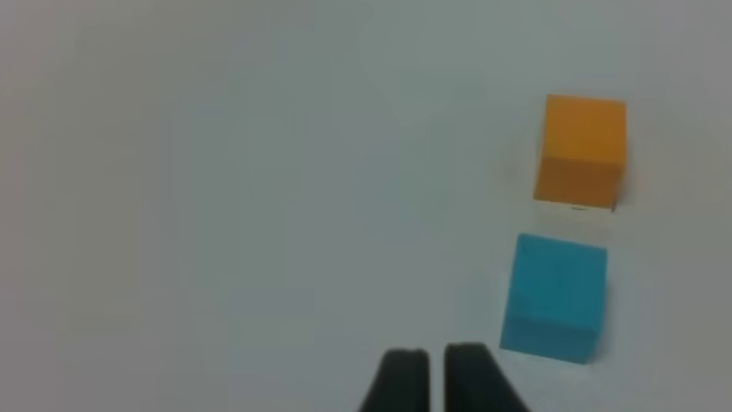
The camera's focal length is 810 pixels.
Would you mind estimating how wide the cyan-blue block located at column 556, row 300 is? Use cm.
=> Maybe 4.0 cm.
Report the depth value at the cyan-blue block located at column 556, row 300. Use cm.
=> Maybe 35.1 cm.
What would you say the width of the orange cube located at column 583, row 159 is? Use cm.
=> 3.9 cm wide.
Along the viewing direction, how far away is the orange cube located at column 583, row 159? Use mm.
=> It's about 392 mm away.
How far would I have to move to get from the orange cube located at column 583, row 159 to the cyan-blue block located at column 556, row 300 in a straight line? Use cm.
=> Around 7.8 cm.
